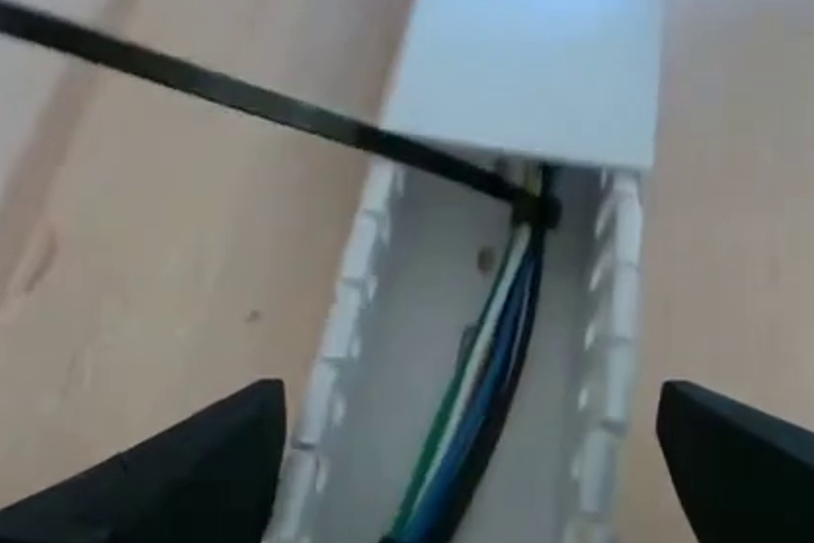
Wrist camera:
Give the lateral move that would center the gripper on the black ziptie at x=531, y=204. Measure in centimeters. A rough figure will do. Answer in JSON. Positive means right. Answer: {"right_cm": 2}
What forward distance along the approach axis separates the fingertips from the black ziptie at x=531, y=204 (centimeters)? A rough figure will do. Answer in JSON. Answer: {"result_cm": 7}
